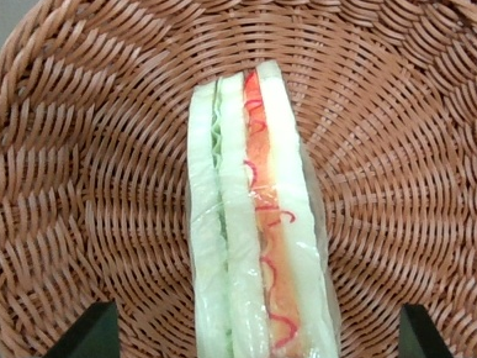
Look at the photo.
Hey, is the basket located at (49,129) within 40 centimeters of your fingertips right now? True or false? true
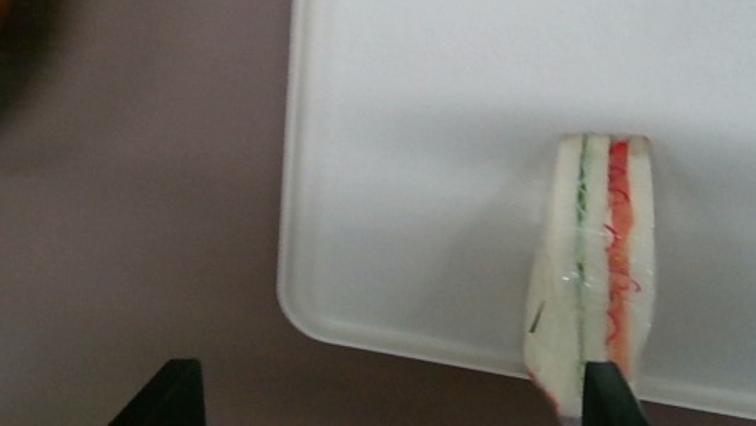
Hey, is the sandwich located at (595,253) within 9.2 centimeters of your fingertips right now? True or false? false
